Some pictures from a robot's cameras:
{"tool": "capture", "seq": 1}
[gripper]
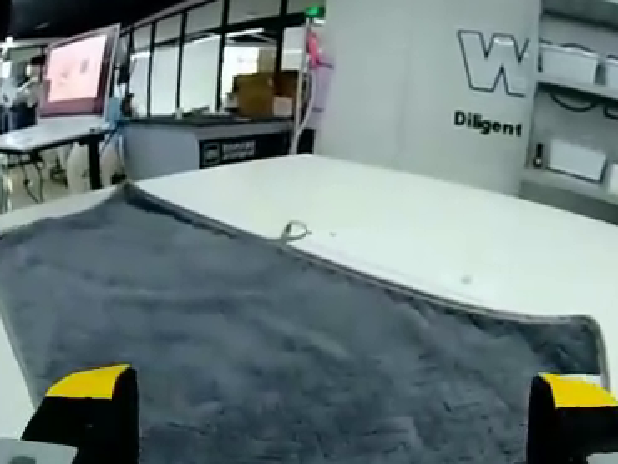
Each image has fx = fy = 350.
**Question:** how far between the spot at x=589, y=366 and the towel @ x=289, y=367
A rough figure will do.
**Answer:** roughly 24 centimetres

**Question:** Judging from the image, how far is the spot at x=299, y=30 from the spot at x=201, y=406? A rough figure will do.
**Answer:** roughly 405 centimetres

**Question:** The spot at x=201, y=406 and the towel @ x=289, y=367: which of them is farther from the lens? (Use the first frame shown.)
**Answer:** the towel @ x=289, y=367

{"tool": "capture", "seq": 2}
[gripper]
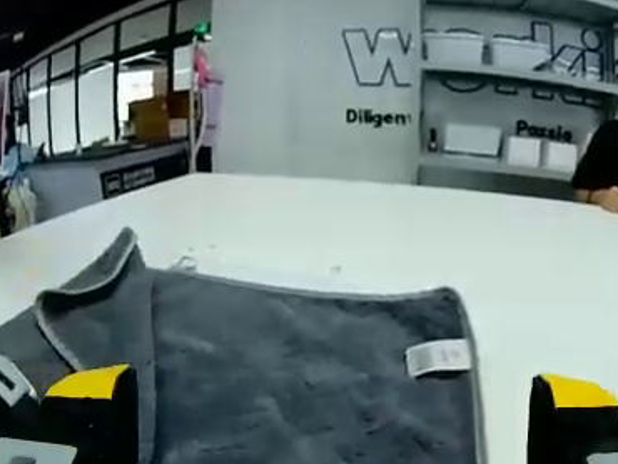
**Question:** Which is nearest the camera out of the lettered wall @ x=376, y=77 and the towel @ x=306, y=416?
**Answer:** the towel

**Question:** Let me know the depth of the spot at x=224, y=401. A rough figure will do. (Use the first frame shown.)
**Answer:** roughly 21 centimetres

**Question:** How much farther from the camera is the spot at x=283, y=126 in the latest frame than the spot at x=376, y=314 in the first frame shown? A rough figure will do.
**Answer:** 237 centimetres

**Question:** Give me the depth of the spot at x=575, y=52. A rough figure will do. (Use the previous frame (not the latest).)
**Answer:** roughly 149 centimetres

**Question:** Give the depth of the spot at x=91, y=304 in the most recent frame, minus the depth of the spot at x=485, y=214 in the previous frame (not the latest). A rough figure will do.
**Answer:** -36 centimetres

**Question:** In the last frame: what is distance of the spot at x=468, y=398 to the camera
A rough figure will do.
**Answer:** roughly 22 centimetres

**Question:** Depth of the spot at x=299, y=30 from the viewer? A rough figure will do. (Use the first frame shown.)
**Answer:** roughly 350 centimetres

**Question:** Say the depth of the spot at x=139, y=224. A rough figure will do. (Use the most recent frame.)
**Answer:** roughly 65 centimetres

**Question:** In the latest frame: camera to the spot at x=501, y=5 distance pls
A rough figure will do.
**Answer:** roughly 185 centimetres

